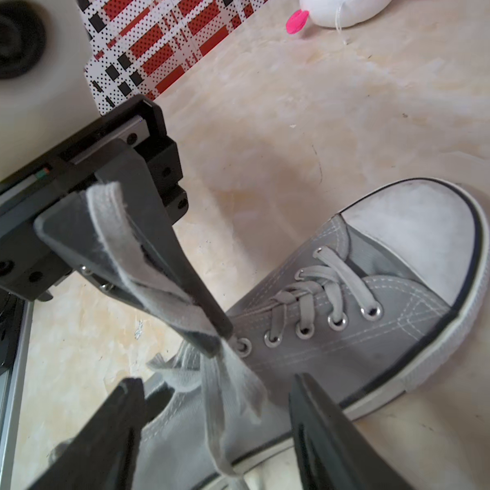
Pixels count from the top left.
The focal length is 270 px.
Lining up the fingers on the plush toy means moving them 0.152 metres to the right and 0.160 metres up.
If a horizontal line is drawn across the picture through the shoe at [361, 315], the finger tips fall below it.
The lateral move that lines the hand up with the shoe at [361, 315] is 0.072 metres to the right.
